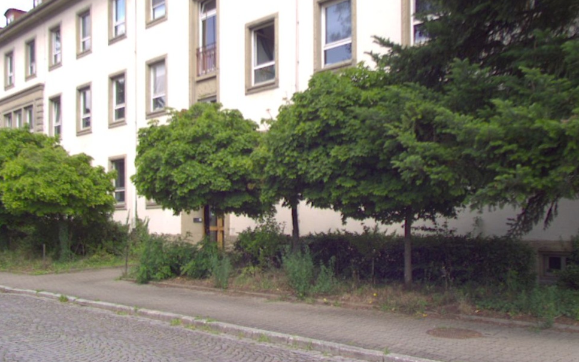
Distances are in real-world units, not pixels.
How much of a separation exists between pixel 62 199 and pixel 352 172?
1116 cm

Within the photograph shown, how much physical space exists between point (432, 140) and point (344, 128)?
1.62m

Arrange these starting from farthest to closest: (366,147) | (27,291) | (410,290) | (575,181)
1. (27,291)
2. (410,290)
3. (366,147)
4. (575,181)

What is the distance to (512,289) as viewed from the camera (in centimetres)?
992

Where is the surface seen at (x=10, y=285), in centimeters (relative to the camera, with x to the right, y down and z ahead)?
(-754, 274, 1562)

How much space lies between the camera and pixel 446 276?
12.7 meters

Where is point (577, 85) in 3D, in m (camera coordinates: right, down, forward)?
(2.98, -0.96, 6.45)

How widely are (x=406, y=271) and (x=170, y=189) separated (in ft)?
18.8

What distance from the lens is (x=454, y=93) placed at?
9.39m

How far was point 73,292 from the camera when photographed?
1333 centimetres

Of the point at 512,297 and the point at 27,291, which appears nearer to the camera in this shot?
the point at 512,297

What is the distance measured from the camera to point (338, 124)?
996 centimetres

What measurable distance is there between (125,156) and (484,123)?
19391 millimetres

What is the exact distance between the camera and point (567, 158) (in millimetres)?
6729

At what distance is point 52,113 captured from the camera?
29656mm

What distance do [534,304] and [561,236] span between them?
432cm

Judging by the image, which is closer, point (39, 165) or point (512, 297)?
point (512, 297)

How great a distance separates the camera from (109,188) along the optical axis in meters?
20.4

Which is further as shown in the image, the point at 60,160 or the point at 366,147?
the point at 60,160

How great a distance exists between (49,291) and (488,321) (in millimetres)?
10064

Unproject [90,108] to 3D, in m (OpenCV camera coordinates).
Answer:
(-9.77, -3.48, 29.04)

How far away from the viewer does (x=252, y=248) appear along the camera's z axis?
47.7ft

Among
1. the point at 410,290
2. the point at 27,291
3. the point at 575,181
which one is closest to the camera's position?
the point at 575,181
